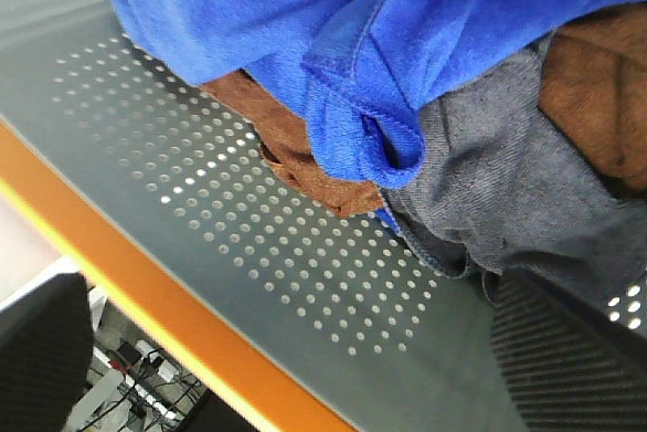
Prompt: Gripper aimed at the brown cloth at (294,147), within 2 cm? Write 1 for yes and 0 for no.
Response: 0

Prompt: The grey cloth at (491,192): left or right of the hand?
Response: Right

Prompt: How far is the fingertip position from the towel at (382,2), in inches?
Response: 5.7 in

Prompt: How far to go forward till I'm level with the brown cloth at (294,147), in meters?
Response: 0.215 m

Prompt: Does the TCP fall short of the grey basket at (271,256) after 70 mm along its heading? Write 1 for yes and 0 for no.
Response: 1

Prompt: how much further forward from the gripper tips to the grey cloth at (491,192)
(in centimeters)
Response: 14.4 cm

